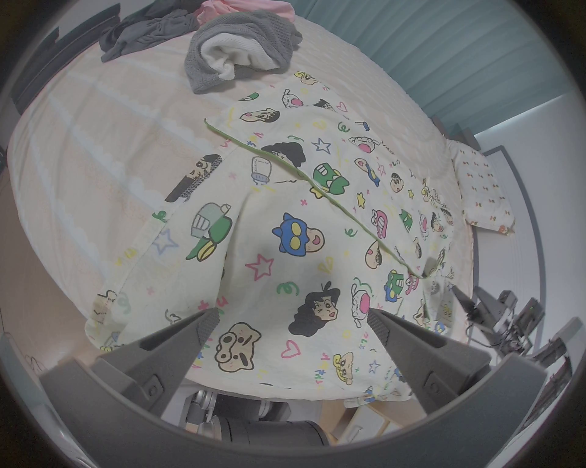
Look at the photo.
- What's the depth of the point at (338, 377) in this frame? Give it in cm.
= 15.0
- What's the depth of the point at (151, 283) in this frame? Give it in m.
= 0.104
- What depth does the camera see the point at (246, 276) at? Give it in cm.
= 13.2
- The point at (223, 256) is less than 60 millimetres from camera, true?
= no
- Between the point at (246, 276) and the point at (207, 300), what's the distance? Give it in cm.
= 3.9
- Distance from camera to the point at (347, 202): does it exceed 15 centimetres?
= yes
